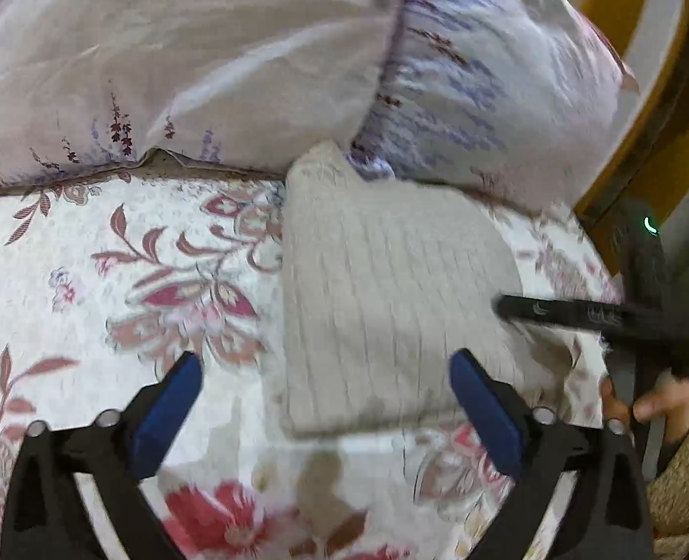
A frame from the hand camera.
[request] What's the depth to pixel x=228, y=520? Tell me briefly.
[reply] About 4.1 inches from the camera.
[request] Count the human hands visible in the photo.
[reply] There is one human hand visible, at the right edge.
[request] I need to know: is pixel x=508, y=125 nearer the camera than the floral bedspread at x=81, y=294 is?
[reply] No
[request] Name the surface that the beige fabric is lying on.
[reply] It is lying on a bed covered with a white floral bedspread.
[request] Give me the range from the camera to pixel x=214, y=401. Tell me briefly.
[reply] Pixel x=214, y=401 sits about 5.5 inches away.
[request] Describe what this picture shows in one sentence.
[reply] A beige ribbed piece of fabric lies on a floral bedspread in front of floral pillows, with dark gripper fingers with blue pads in the foreground and a hand holding a black device at the right.
